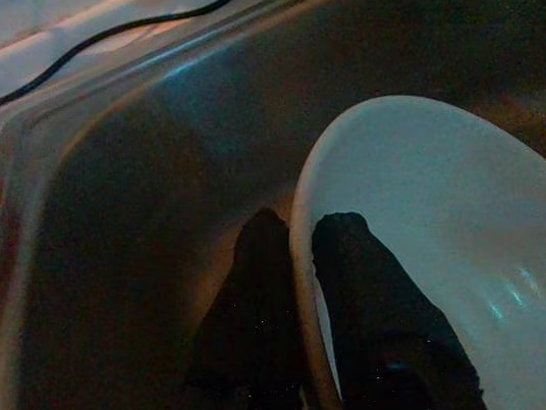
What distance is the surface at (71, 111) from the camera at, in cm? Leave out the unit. 30.6
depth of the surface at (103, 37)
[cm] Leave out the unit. 36.5
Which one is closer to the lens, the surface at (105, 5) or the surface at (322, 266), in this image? surface at (322, 266)
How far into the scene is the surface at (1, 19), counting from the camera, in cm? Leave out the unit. 34.4
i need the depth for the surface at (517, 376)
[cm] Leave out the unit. 15.7
